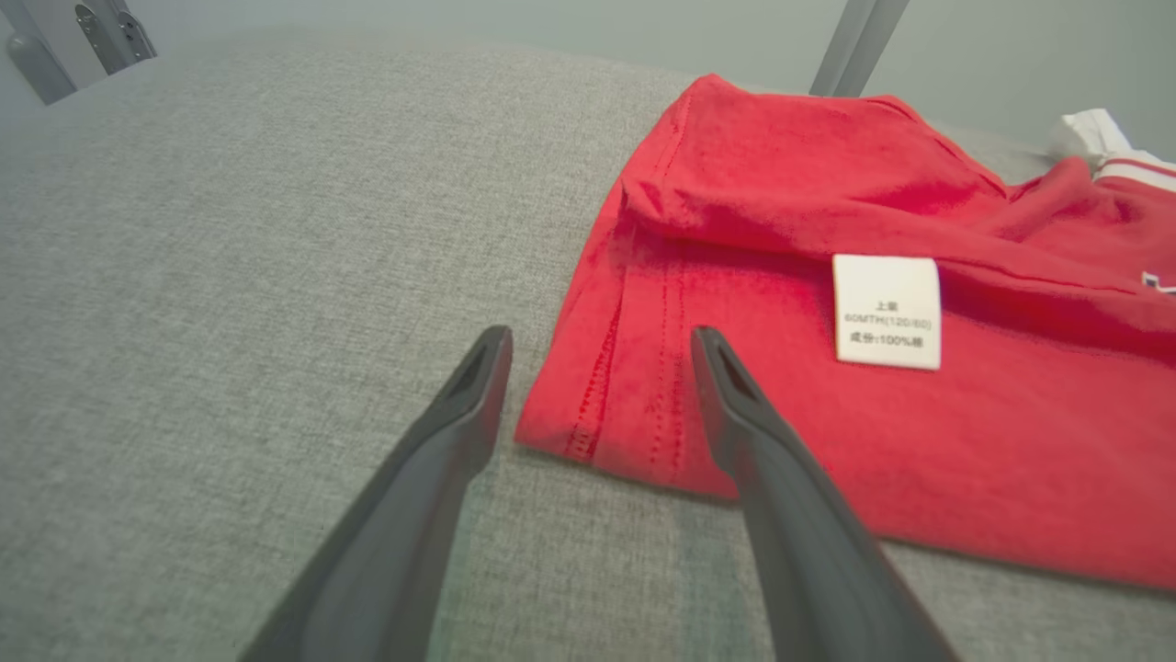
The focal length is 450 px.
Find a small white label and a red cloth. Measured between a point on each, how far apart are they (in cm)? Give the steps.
Small white label: at (884, 286), depth ≈ 12.4 cm
Red cloth: at (1002, 419), depth ≈ 11.0 cm
Difference in the image plane ≈ 4.2 cm
Depth difference = 12.4 - 11.0 = 1.4 cm
Straight-line distance = √(difference in the image plane² + depth difference²) = √(4.2² + 1.4²) = 4.4 cm
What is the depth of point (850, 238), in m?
0.131
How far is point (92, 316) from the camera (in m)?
0.114
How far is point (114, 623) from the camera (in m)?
0.076
